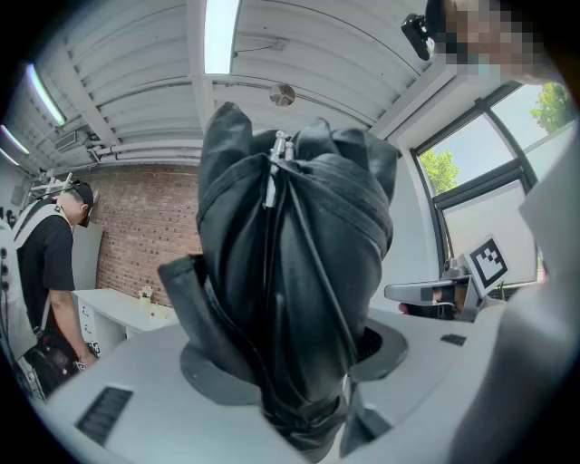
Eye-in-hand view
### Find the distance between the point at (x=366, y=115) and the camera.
About 116.1 centimetres from the camera.

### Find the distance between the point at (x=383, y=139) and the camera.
About 119.6 centimetres from the camera.

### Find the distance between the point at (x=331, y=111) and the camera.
About 119.0 centimetres from the camera.

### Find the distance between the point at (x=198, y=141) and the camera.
About 116.3 centimetres from the camera.

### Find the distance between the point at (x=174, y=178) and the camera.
About 141.8 centimetres from the camera.

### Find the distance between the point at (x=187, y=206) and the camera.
About 140.5 centimetres from the camera.

